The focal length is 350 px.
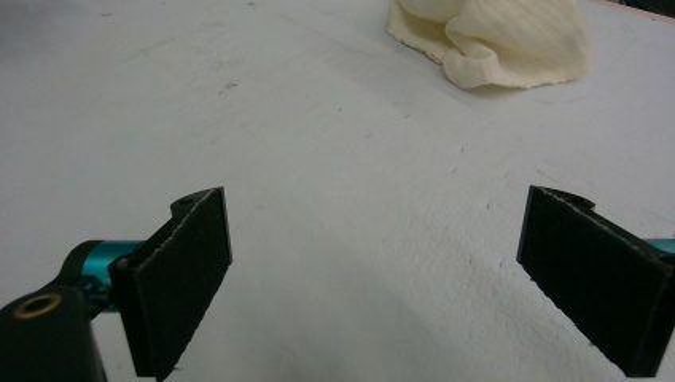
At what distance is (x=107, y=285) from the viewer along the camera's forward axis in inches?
2.63

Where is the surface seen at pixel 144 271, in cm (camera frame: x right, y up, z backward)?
(-3.5, -1.5, -6.2)

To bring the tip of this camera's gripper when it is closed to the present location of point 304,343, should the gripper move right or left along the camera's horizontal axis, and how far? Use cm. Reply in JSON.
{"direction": "left", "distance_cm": 2.1}

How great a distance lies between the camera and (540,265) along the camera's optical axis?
0.090 m

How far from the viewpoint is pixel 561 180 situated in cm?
18.6

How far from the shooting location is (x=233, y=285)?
0.481 ft

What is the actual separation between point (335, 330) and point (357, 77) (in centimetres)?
18.2

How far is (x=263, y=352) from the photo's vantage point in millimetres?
129

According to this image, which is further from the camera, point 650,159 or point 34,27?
point 34,27

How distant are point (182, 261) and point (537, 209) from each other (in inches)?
3.48

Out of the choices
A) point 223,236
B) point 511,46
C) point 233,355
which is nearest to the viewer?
point 223,236

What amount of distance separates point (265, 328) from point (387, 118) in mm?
145

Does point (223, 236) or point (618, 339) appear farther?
point (223, 236)

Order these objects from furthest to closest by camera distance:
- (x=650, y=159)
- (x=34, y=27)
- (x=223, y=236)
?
(x=34, y=27), (x=650, y=159), (x=223, y=236)

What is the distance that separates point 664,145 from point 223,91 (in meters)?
0.280

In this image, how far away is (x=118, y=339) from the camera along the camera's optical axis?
128 millimetres

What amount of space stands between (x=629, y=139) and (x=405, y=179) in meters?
0.145

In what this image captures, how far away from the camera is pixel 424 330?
0.134 meters

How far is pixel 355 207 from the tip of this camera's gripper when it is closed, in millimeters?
61

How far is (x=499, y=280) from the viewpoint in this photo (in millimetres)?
147

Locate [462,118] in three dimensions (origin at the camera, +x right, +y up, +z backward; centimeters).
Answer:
(8.0, 4.6, -22.1)

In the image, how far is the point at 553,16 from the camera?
0.223 m

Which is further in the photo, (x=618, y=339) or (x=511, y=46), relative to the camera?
(x=511, y=46)

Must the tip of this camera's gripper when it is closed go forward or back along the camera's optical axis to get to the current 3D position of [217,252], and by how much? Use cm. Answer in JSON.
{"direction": "back", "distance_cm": 1.8}

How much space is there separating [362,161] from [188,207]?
12.3 cm

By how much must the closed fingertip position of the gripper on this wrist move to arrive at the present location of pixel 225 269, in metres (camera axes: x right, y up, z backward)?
(-0.040, -0.016, 0.015)

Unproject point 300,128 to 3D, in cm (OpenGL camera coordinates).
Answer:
(-2.3, 3.9, -21.4)
